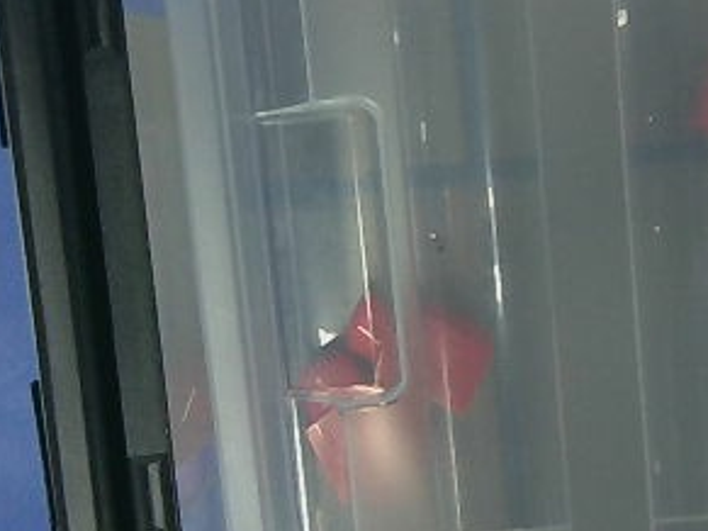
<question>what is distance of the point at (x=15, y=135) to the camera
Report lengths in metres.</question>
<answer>approximately 0.292 metres</answer>
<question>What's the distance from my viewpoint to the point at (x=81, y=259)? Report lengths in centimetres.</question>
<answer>approximately 29.6 centimetres</answer>
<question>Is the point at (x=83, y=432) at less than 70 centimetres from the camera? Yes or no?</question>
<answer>yes</answer>
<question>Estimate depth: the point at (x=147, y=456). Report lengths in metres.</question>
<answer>approximately 0.309 metres</answer>
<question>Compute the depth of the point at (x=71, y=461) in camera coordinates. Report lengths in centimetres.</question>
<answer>approximately 30.4 centimetres</answer>
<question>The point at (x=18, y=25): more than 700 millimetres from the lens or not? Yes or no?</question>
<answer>no</answer>
